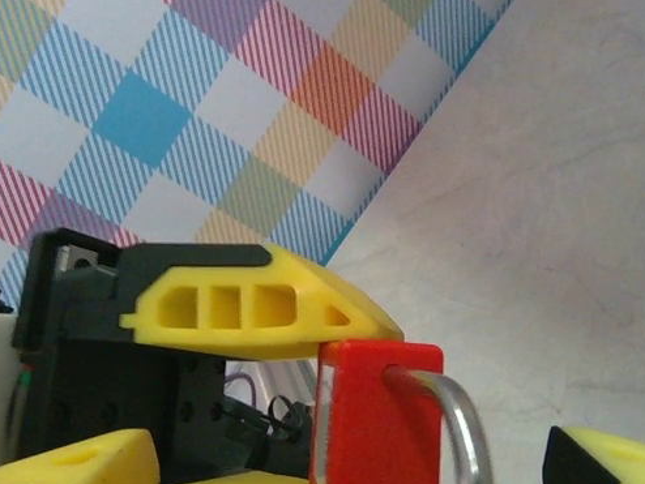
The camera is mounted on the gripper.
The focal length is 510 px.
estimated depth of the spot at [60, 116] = 24.5 inches.
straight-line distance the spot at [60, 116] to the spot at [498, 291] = 21.0 inches.
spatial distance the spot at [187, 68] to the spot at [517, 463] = 22.1 inches.
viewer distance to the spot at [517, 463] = 12.6 inches.
